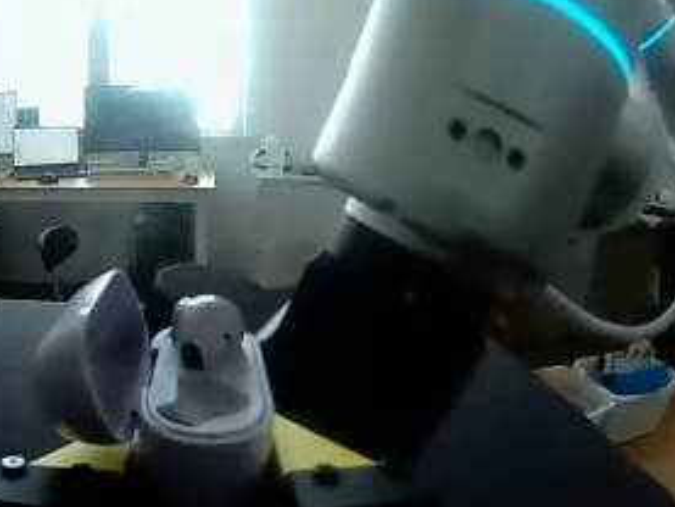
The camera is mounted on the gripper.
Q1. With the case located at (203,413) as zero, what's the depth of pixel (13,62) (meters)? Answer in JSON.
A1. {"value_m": 2.18}

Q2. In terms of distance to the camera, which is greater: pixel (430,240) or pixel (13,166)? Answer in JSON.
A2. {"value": "pixel (13,166)"}

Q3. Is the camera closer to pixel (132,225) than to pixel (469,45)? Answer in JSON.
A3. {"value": false}

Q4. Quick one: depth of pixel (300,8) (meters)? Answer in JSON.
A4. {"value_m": 2.57}

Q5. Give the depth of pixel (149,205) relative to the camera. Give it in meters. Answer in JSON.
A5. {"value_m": 2.24}

